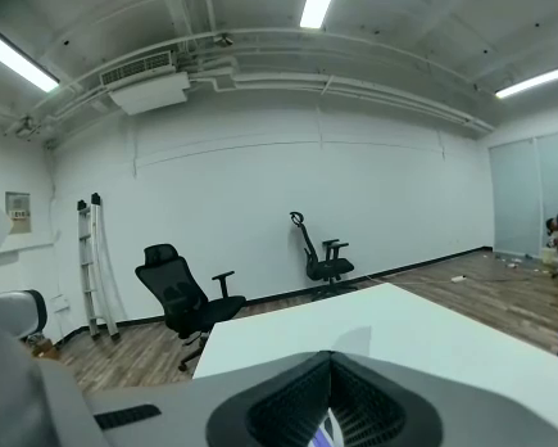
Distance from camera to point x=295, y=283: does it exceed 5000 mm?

no

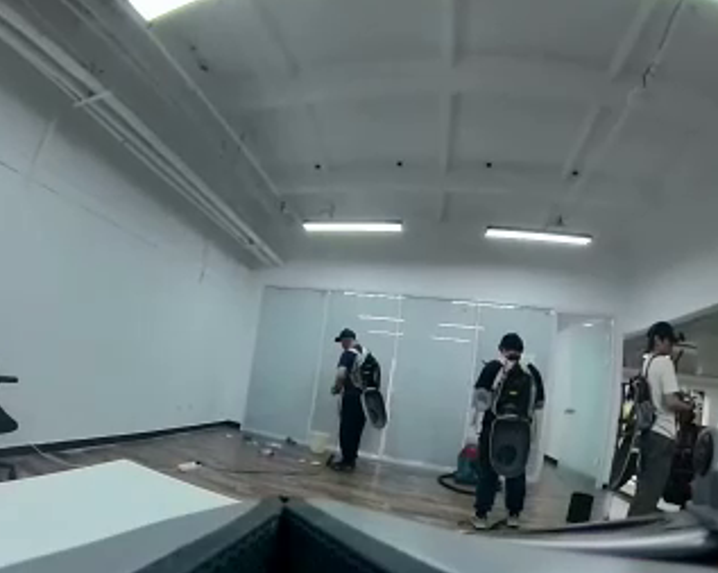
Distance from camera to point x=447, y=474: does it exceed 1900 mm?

yes

